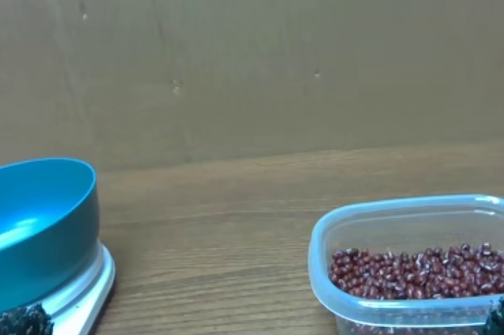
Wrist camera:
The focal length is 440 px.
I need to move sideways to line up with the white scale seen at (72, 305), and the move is 15.7 centimetres left.
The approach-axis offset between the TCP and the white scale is 20.3 centimetres.
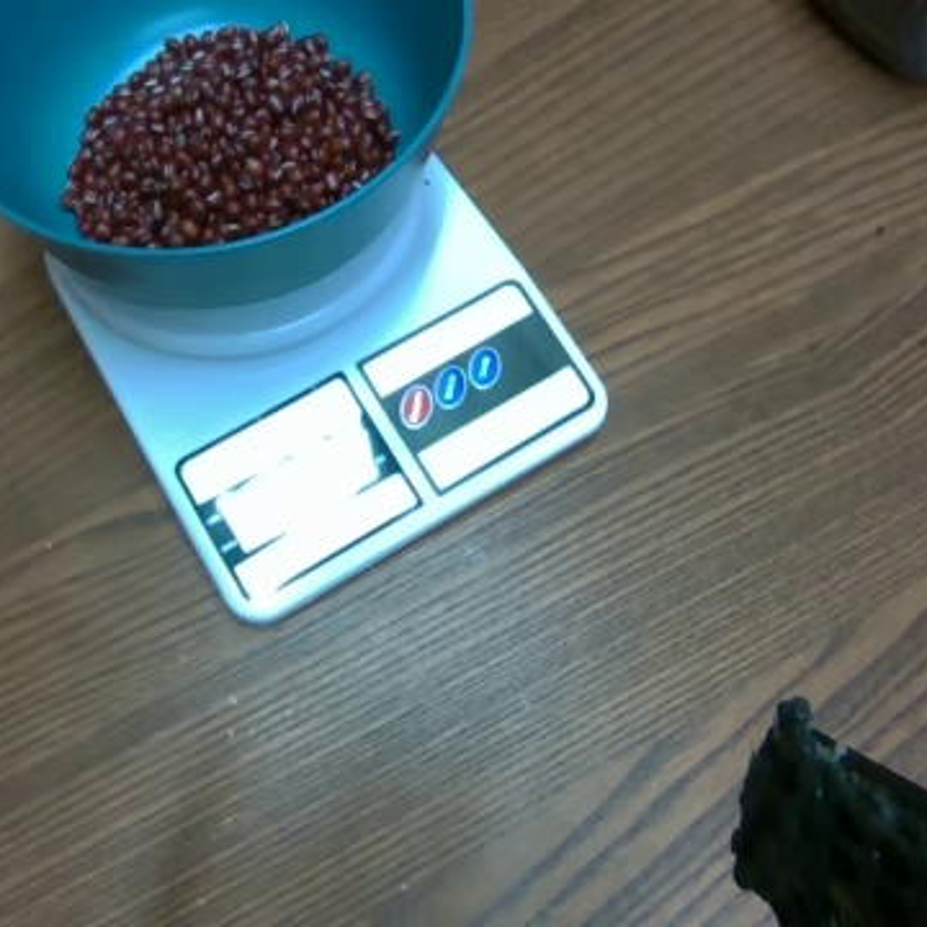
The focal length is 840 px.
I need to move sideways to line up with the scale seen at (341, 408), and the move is 0.8 centimetres left.
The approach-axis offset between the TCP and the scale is 20.2 centimetres.
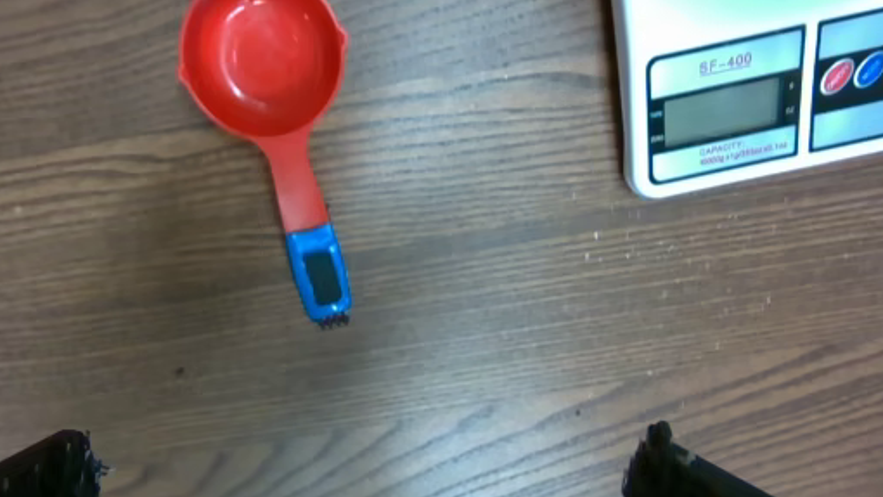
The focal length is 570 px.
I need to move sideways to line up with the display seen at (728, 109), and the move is 15.5 centimetres right.
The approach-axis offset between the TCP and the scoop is 18.5 centimetres.
